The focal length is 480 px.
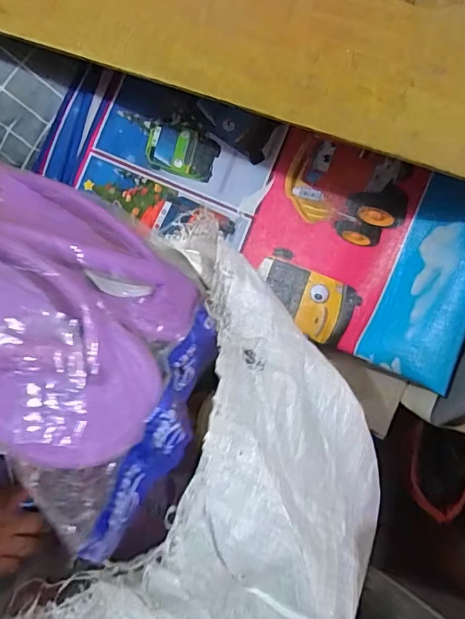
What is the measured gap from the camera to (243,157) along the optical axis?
0.67m

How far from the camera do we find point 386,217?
67.8 centimetres

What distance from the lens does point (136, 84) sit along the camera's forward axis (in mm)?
622

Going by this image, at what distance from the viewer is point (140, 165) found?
0.65 m

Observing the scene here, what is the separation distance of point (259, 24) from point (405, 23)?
18.7 centimetres

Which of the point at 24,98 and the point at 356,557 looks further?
the point at 24,98

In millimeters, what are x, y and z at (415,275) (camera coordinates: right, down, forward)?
(249, -56, 654)

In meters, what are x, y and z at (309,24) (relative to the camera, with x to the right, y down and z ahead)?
(0.097, -0.364, 0.549)

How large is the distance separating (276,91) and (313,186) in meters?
0.18

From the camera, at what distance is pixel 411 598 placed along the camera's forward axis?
58.9cm

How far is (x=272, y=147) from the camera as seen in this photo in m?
0.66

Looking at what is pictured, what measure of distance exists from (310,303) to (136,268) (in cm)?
36.3

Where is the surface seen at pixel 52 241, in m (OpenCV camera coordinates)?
(-0.131, -0.055, 0.353)

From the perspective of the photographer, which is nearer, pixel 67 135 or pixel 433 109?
pixel 433 109

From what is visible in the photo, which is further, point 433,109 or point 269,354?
point 433,109

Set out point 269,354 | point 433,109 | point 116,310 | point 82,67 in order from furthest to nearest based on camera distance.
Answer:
point 82,67 → point 433,109 → point 269,354 → point 116,310

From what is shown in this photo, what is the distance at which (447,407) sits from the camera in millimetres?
614

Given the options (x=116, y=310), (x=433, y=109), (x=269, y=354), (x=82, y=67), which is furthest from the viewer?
(x=82, y=67)

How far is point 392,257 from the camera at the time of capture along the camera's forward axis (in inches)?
26.89

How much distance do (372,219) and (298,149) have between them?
0.484ft

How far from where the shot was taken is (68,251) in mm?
359

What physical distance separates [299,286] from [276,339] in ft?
0.74

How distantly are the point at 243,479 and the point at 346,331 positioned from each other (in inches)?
13.86
